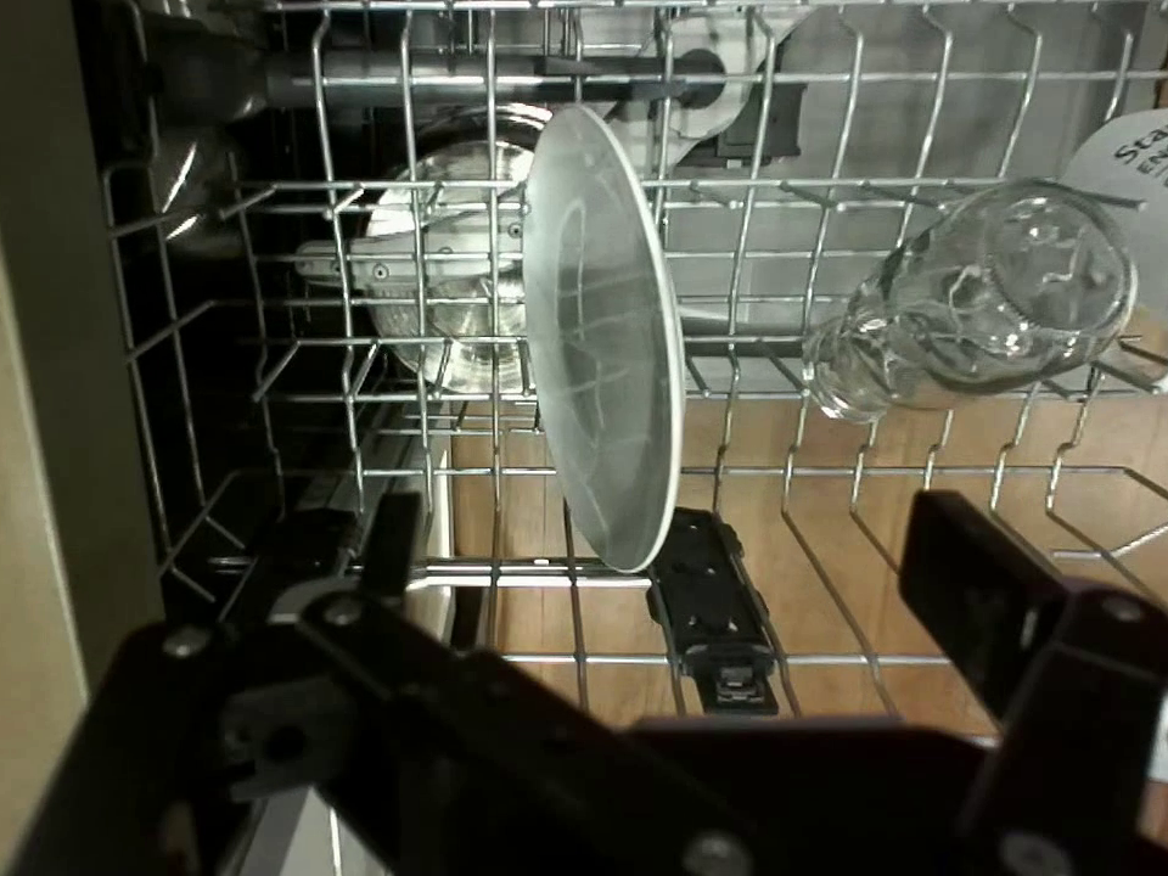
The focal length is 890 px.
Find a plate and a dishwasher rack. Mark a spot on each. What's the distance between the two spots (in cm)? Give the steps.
Plate: pixel (602, 320), depth ≈ 38.5 cm
Dishwasher rack: pixel (288, 421), depth ≈ 51.1 cm
Offset across the image ≈ 17.1 cm
Depth offset = 51.1 - 38.5 = 12.6 cm
Distance = √(offset across the image² + depth offset²) = √(17.1² + 12.6²) = 21.2 cm
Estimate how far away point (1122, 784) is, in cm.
7.9
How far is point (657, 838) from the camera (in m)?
0.070
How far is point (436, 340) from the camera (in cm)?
48.4
